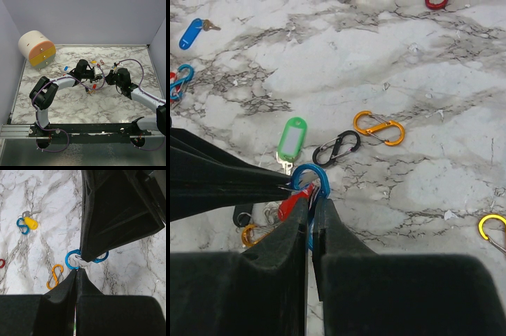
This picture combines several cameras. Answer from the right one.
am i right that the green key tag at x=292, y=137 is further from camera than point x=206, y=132 No.
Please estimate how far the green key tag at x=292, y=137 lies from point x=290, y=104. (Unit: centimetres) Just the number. 4
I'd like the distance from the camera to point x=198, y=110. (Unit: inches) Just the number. 14
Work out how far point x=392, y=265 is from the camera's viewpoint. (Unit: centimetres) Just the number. 3
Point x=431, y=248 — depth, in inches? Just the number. 9
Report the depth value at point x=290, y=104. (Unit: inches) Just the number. 12
